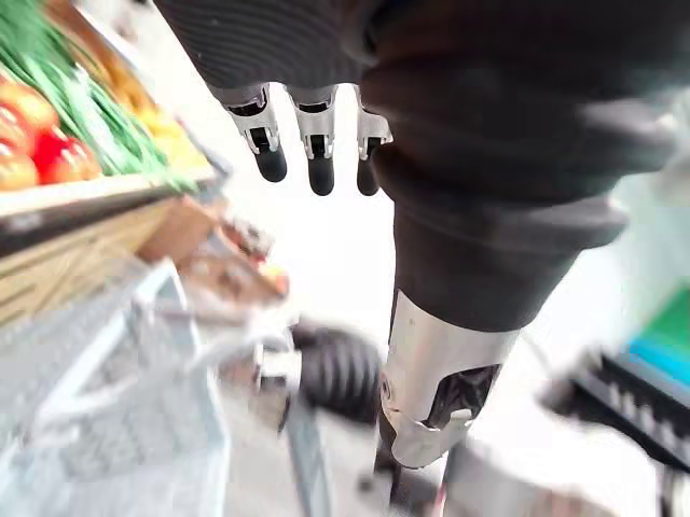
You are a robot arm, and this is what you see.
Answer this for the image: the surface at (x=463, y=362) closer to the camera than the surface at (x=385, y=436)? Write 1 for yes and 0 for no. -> 1
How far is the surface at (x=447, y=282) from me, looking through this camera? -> Approx. 6.8cm.
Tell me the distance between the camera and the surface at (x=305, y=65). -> Approx. 7.6cm.
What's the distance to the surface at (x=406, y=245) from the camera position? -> Approx. 6.9cm.
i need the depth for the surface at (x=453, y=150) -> Approx. 5.2cm.
